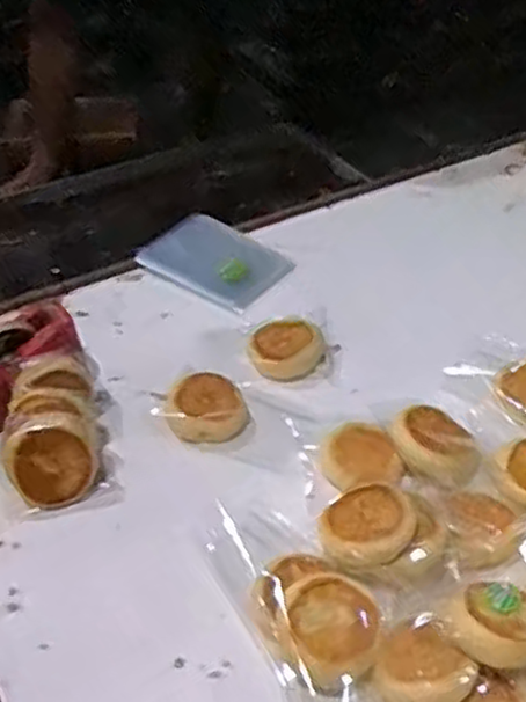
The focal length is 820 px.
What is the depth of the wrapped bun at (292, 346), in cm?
109.0
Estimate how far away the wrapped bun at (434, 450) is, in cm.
94.3
